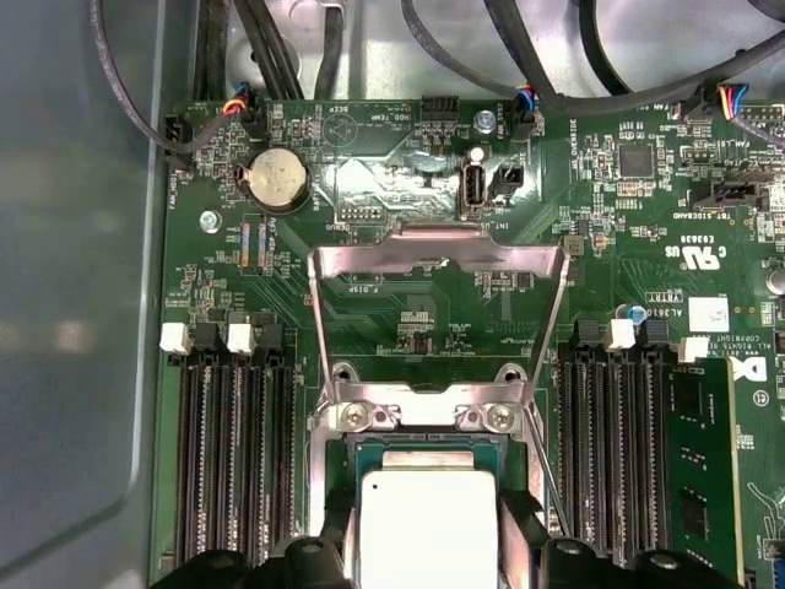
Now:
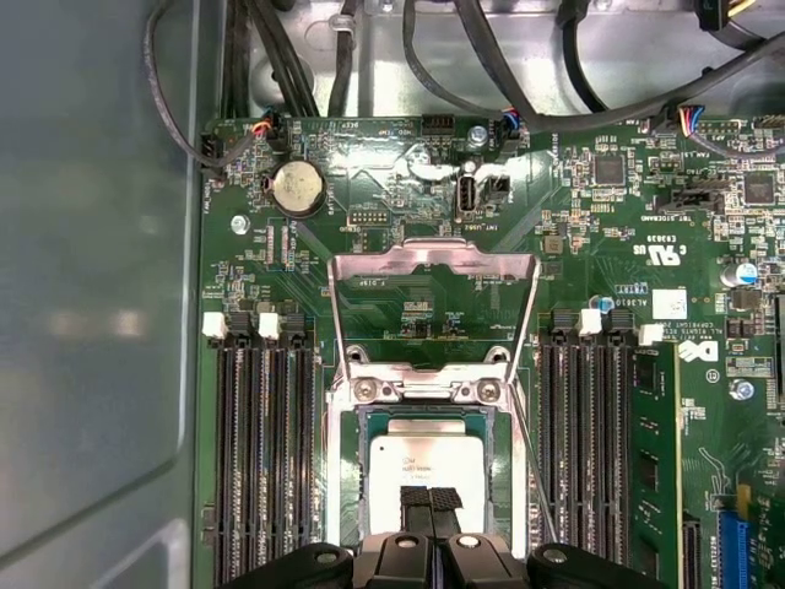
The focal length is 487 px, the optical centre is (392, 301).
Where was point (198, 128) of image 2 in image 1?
[162, 110]
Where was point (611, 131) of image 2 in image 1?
[637, 117]
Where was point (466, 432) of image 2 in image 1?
[475, 466]
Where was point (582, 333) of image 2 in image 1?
[611, 347]
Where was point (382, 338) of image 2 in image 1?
[374, 353]
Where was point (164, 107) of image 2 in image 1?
[116, 77]
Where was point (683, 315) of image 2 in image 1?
[725, 328]
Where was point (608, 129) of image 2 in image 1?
[634, 114]
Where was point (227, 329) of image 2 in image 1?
[191, 343]
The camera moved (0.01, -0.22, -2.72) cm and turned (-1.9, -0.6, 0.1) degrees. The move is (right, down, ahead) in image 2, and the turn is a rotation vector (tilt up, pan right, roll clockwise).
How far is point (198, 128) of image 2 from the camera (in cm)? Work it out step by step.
In image 1: (162, 110)
Lens distortion: small
Corrected for the turn = (162, 110) rotated by (1.9, 0.6, -0.1) degrees = (165, 93)
Parallax in y = 93 - 128 = -35 px
Pixels from centre = 93 - 301 = -208 px
Depth = (focal length * move down - pixels from centre * move ahead) / parallax = (487 * (-0.22) - (-208) * (-2.72)) / (-35) = (-107.14 - 565.76) / (-35) = -672.9 / (-35) = 19.2 cm
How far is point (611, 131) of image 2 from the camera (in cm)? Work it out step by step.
In image 1: (637, 117)
Lens distortion: small
Corrected for the turn = (637, 117) rotated by (1.9, 0.6, -0.1) degrees = (646, 97)
Parallax in x = 646 - 611 = 35 px
Pixels from centre = 646 - 392 = 254 px
Depth = (focal length * move right - pixels from centre * move ahead) / parallax = (487 * 0.01 - 254 * (-2.72)) / 35 = (4.87 - (-690.88)) / 35 = 695.75 / 35 = 19.9 cm
